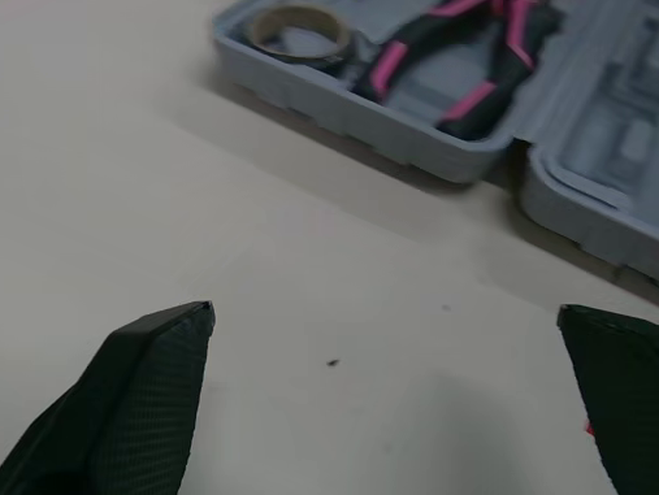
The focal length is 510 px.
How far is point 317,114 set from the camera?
6.85 inches

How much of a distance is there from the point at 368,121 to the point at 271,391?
0.304ft

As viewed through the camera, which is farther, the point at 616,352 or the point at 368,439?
the point at 368,439

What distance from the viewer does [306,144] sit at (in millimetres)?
169

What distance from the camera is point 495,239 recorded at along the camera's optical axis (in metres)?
0.15

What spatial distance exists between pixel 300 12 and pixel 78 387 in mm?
177

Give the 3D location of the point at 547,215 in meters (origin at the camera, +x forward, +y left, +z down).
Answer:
(0.153, -0.066, -0.010)

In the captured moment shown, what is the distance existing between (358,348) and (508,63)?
12.7 cm

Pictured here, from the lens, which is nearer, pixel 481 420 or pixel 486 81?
pixel 481 420

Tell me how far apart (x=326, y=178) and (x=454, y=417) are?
0.264 feet

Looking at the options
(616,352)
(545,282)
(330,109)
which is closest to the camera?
(616,352)

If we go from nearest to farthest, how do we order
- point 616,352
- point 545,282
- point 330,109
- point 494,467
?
point 616,352
point 494,467
point 545,282
point 330,109

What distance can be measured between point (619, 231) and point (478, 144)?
1.88 inches

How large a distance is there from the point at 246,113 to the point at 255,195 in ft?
0.12

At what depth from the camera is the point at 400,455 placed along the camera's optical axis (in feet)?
0.37

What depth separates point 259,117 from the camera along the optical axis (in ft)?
0.57

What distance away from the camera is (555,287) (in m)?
0.14

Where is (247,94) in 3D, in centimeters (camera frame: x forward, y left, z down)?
(18.1, 2.8, -5.3)

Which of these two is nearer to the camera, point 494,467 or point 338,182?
point 494,467

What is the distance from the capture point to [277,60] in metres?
0.18

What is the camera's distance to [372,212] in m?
0.15

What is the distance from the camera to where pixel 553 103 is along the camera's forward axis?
0.18 meters

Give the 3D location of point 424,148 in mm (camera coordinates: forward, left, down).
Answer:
(161, -30, -31)
